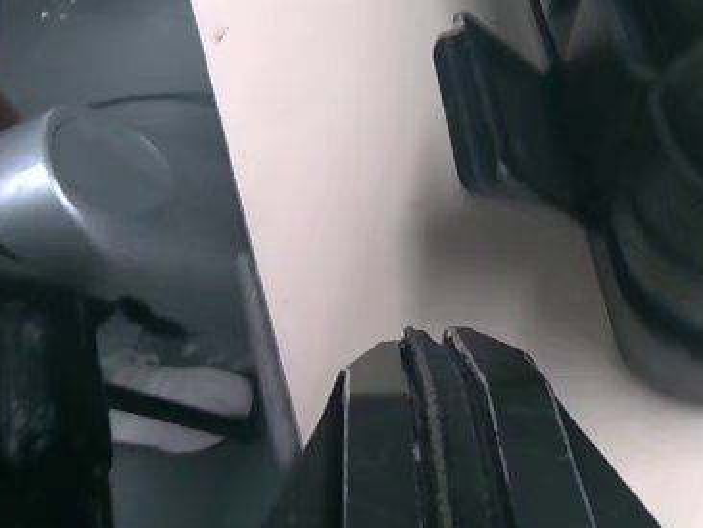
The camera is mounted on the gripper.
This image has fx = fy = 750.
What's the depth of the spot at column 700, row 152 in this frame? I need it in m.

0.07 m

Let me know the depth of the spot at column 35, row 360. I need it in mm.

270 mm

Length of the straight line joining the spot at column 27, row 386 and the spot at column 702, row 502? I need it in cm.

22 cm

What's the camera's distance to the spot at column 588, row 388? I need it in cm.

11 cm

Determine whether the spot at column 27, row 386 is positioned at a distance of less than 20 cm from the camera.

no

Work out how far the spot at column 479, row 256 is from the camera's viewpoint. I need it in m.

0.13 m

